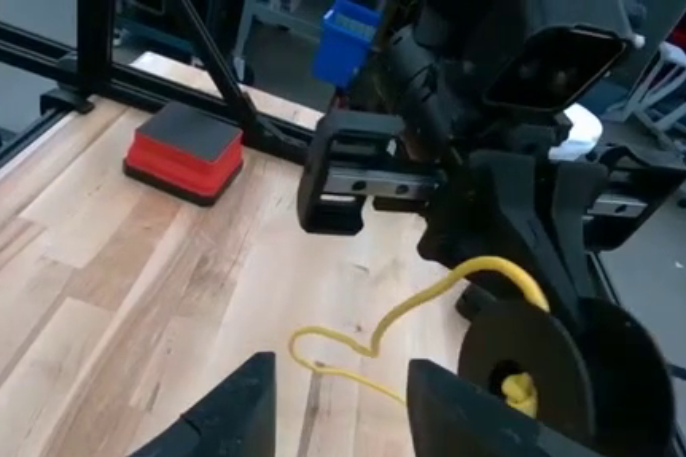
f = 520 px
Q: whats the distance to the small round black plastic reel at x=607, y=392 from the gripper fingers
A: 11.4 centimeters
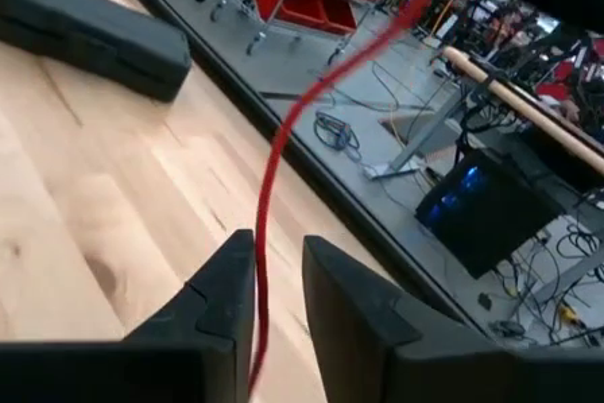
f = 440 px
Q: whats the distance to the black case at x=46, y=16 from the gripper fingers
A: 29.4 centimeters
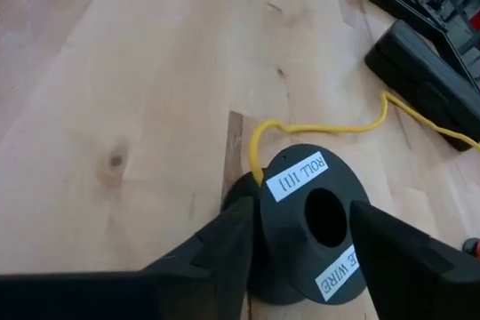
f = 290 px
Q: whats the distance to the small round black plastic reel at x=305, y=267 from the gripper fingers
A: 2.1 centimeters
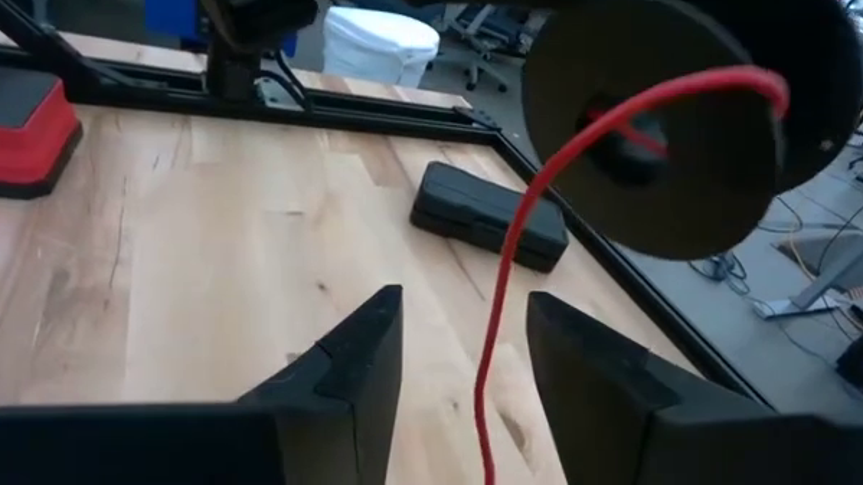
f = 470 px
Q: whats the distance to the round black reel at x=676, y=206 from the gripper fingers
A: 5.4 centimeters
